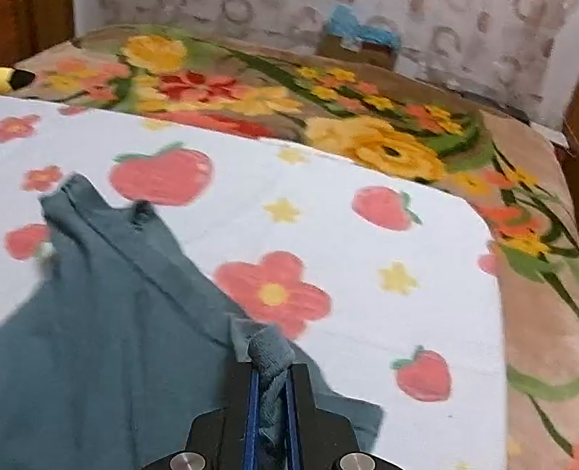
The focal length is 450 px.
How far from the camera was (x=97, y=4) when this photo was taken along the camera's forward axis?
2.003 meters

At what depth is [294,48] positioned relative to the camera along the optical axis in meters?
1.983

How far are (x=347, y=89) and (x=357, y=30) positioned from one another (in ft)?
2.560

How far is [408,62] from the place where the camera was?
189.8cm

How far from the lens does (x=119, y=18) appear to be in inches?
80.00

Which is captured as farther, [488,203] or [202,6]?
[202,6]

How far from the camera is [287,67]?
1214 mm

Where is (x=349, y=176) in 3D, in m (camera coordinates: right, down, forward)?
(0.045, -0.044, 0.351)

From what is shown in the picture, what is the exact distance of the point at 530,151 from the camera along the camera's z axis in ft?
3.649

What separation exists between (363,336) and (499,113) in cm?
126.6

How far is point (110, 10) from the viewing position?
200.9 cm

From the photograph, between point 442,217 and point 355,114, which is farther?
point 355,114

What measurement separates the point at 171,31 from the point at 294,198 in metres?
1.203

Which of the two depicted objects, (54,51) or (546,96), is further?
(546,96)

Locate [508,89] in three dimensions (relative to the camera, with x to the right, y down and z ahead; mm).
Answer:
(961, -652, 1841)

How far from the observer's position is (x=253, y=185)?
0.323 metres

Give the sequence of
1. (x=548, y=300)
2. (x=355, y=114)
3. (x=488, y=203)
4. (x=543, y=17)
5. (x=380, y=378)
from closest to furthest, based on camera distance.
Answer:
1. (x=380, y=378)
2. (x=548, y=300)
3. (x=488, y=203)
4. (x=355, y=114)
5. (x=543, y=17)

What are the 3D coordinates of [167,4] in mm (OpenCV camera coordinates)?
(-550, -1084, 1955)

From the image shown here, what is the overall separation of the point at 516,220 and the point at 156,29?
1.137 m

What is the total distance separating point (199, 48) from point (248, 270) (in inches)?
44.33

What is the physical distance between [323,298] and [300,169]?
125mm

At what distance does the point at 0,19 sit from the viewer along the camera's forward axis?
97.8 cm

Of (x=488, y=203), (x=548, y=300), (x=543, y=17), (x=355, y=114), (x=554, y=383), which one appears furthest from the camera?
(x=543, y=17)
